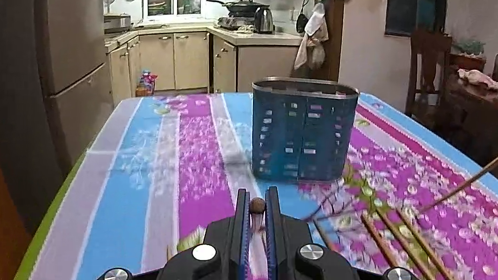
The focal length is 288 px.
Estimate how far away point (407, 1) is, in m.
1.771
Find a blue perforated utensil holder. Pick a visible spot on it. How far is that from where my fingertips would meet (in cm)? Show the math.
Where the fingertips would meet: at (254, 196), depth ≈ 13.1 cm
Blue perforated utensil holder: at (305, 129), depth ≈ 39.6 cm
Forward = object depth − fingertip depth = 39.6 − 13.1 = 26.5 cm
Right of the fingertips ≈ 6.9 cm
Down from the fingertips ≈ -2.2 cm
Total distance = √(forward² + right² + down²) = √(26.5² + 6.9² + (-2.2)²) = 27.5 cm
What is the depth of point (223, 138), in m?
0.562
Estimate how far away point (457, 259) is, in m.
0.260
